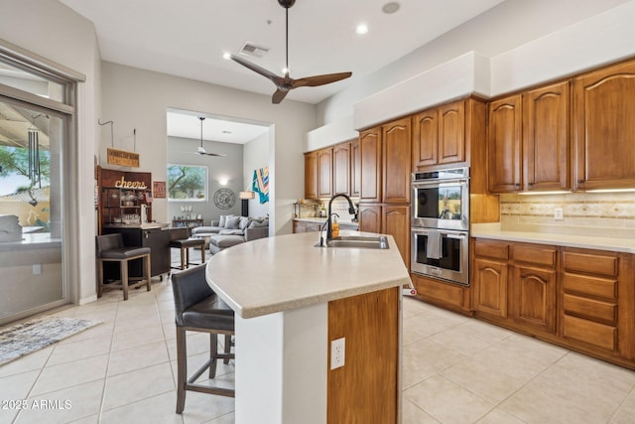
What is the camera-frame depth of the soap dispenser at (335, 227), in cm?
253.3
